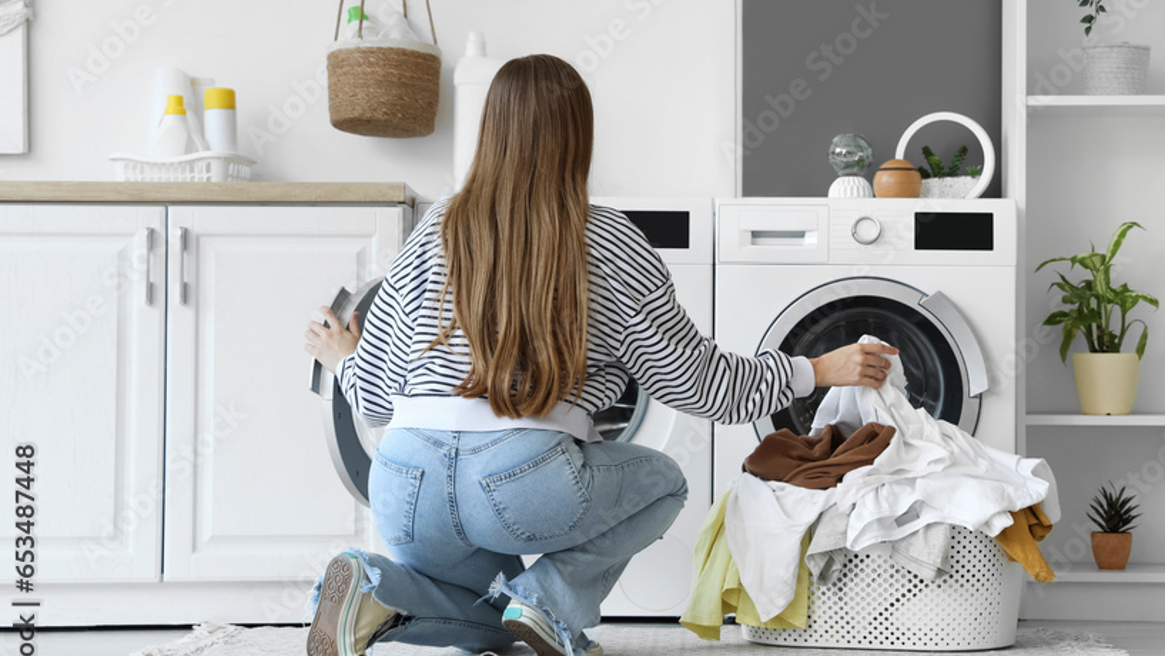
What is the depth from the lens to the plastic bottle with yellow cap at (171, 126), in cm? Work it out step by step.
Opposite edges: (173, 94), (173, 157)
Real span across the line of sight ≈ 14.9 cm
Apparent span = 157 − 94 = 63 px
Focal length ≈ 1240 px
Distance = focal length × real span / apparent span = 1240 × 14.9 / 63 = 293.3 cm
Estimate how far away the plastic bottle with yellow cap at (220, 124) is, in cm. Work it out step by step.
Opposite edges: (220, 87), (220, 152)
Real span across the line of sight ≈ 16.0 cm
Apparent span = 152 − 87 = 65 px
Distance = focal length × real span / apparent span = 1240 × 16.0 / 65 = 305.2 cm
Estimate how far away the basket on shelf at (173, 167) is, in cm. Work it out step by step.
Opposite edges: (115, 166), (254, 166)
Real span across the line of sight ≈ 32.6 cm
Apparent span = 254 − 115 = 139 px
Distance = focal length × real span / apparent span = 1240 × 32.6 / 139 = 290.8 cm
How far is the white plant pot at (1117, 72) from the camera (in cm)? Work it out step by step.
Opposite edges: (1084, 69), (1148, 69)
Real span across the line of sight ≈ 15.3 cm
Apparent span = 1148 − 1084 = 64 px
Distance = focal length × real span / apparent span = 1240 × 15.3 / 64 = 296.4 cm
